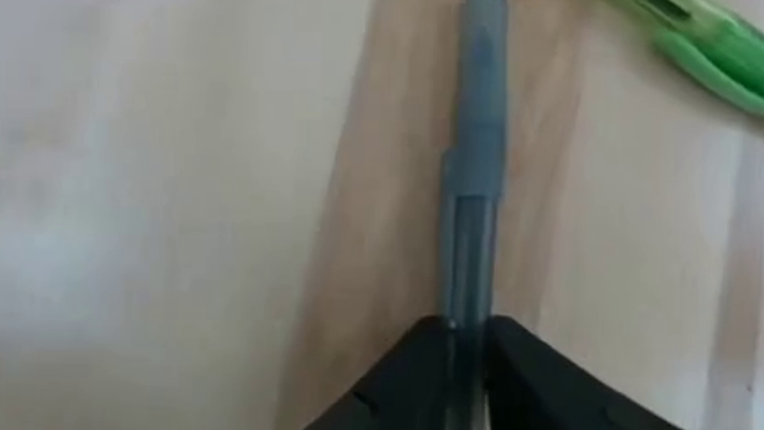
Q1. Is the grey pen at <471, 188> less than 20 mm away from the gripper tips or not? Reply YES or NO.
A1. NO

